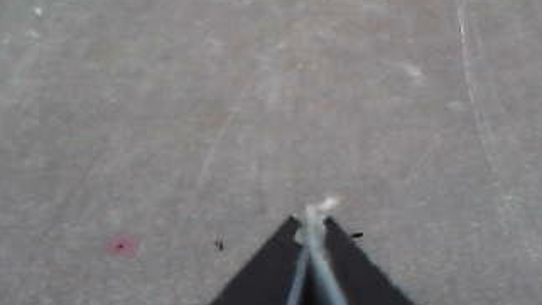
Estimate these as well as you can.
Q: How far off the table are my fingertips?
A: 11.6 cm
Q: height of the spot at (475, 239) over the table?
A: 0.0 cm
